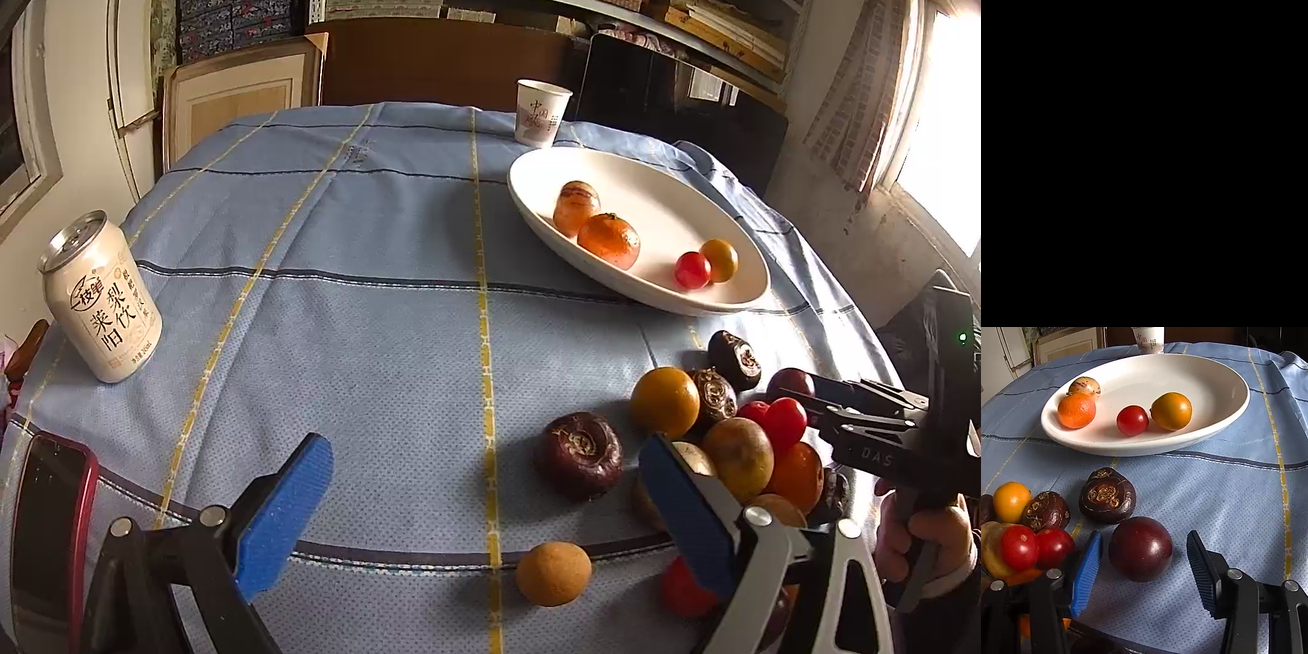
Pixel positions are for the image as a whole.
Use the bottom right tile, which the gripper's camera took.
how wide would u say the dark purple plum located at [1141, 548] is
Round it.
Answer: 4 cm
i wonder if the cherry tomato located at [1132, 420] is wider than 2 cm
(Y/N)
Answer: Y
